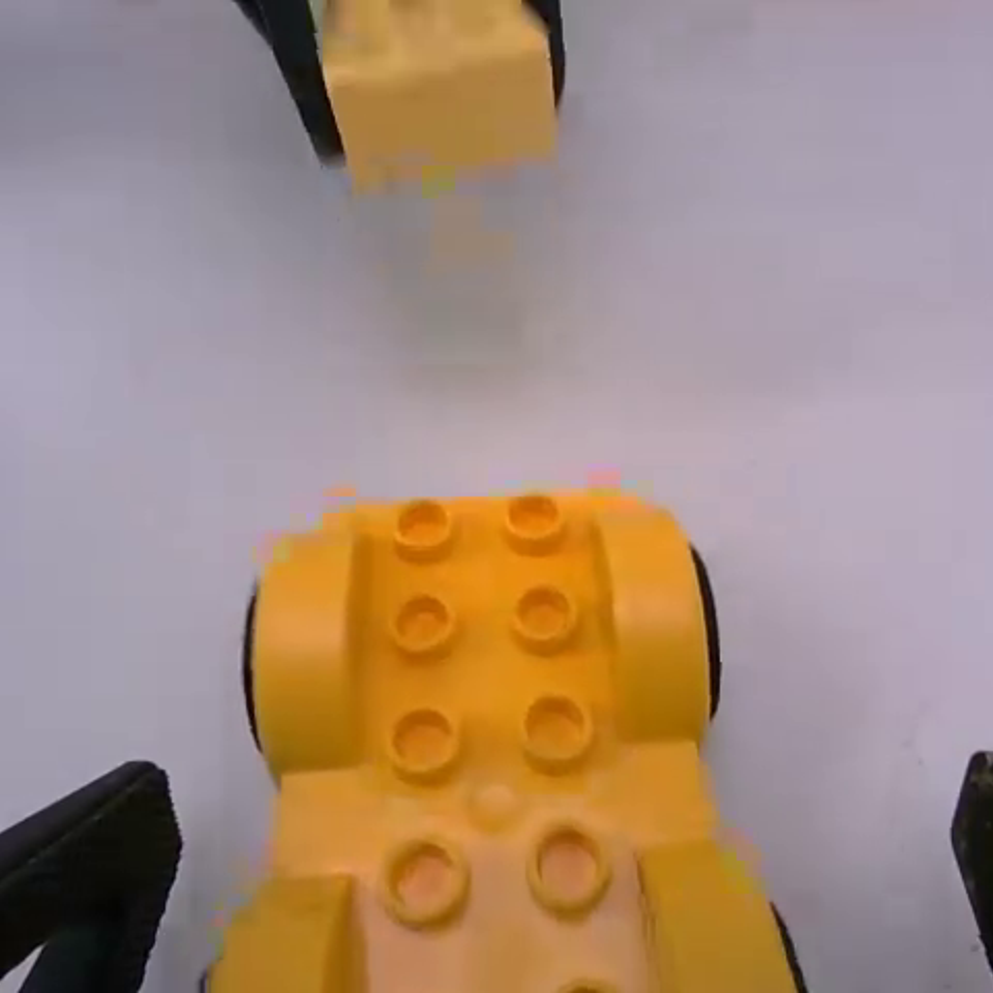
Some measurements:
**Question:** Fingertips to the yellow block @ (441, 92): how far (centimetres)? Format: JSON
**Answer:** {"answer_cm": 9.9}

